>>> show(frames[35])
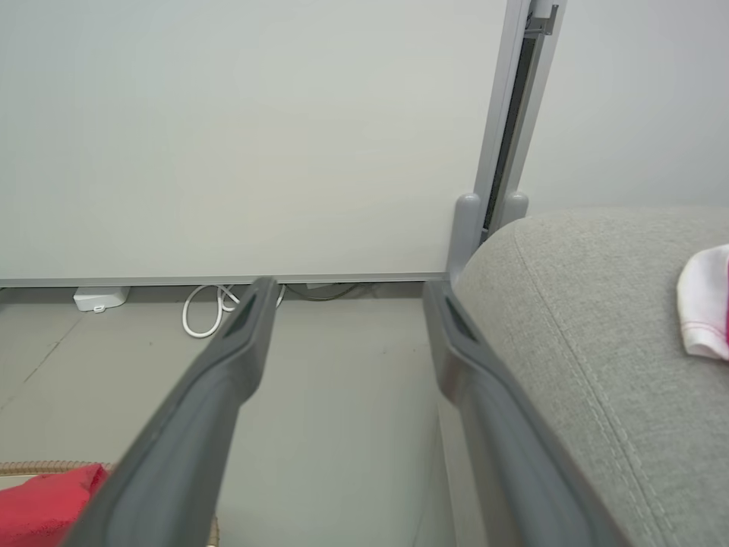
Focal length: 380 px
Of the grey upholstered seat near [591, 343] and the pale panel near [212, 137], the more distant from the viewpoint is the pale panel.
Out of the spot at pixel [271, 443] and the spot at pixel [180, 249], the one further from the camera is the spot at pixel [180, 249].
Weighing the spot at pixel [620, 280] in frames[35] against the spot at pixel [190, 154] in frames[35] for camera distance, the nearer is the spot at pixel [620, 280] in frames[35].
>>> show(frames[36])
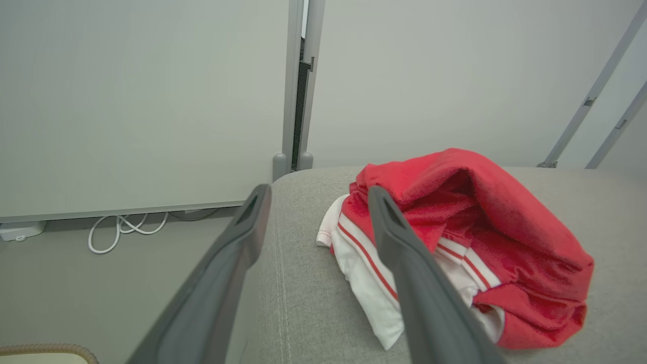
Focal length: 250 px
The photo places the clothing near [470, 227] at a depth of 20.6 centimetres.
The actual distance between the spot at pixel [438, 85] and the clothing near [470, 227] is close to 61.4 centimetres.
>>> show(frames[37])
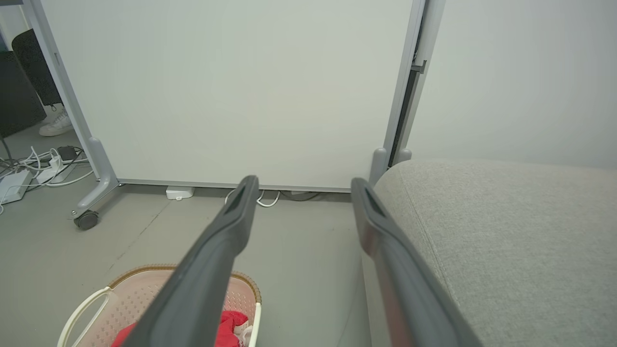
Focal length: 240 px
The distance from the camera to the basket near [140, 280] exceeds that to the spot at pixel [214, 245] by 38.7 centimetres.
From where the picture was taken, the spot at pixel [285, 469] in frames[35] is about 49.4 centimetres away.
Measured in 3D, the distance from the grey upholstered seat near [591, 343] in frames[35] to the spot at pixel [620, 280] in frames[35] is 6.0 centimetres.
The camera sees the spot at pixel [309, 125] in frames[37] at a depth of 71.8 centimetres.
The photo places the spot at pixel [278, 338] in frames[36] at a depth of 22.6 centimetres.
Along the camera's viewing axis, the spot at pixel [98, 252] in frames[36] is 63.3 centimetres out.
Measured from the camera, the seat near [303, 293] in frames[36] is 24.8 centimetres away.
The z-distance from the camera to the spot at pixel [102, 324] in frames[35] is 70.2 centimetres.
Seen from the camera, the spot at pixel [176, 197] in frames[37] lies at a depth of 88.1 centimetres.
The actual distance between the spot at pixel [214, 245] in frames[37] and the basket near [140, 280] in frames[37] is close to 52.9 centimetres.
